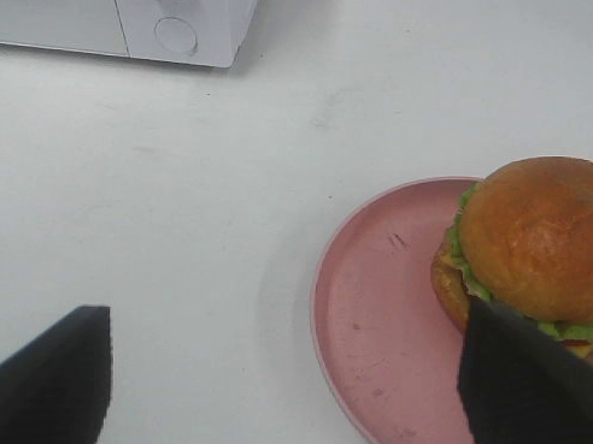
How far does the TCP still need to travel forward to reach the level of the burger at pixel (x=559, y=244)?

158 millimeters

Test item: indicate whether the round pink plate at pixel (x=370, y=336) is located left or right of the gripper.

Right

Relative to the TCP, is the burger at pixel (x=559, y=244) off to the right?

Yes

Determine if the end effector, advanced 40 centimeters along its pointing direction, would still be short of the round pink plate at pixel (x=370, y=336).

No

